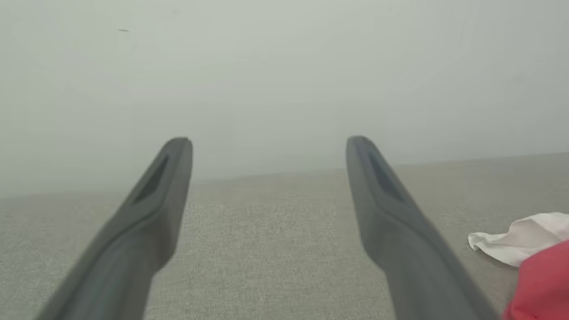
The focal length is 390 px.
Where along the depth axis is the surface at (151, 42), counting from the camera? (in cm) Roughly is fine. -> The camera is 54cm from the surface at (151, 42).
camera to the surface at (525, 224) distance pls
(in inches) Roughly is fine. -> Its depth is about 14in.
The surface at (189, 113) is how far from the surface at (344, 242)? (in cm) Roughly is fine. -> Estimated: 34cm.
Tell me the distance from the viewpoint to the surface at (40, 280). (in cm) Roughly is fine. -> 32cm from the camera.
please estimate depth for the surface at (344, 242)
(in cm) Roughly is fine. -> 36cm or so.
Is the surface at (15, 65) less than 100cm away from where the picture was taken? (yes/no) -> Yes.
